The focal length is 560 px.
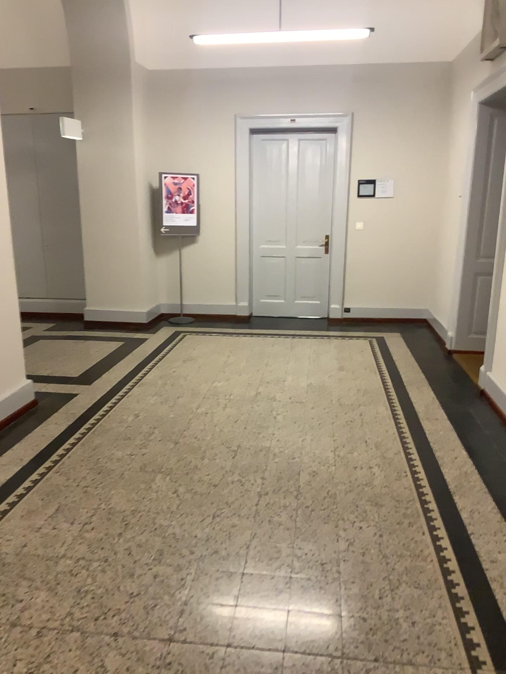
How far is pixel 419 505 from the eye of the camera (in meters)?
2.83

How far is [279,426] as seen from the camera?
3812 millimetres

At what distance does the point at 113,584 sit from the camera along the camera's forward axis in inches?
88.8

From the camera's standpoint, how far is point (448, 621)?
207 cm

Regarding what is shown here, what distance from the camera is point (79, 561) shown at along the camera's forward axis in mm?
2400

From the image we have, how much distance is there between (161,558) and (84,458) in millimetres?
1130

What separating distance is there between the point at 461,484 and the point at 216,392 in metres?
2.04

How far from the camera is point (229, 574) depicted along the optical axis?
2.32 m

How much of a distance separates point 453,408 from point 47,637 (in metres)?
3.12

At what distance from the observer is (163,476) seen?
3.13 m

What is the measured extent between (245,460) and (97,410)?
52.2 inches

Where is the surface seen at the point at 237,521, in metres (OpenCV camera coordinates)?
(-0.07, 0.93, 2.70)

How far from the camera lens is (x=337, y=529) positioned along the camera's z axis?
104 inches

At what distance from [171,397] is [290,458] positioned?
4.32 ft

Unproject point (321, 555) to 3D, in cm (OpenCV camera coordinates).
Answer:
(30, 99, 244)

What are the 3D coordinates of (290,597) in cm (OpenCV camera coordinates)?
(15, 105, 219)

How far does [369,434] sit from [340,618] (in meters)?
1.71

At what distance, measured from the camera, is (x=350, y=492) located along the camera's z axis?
2.97 metres
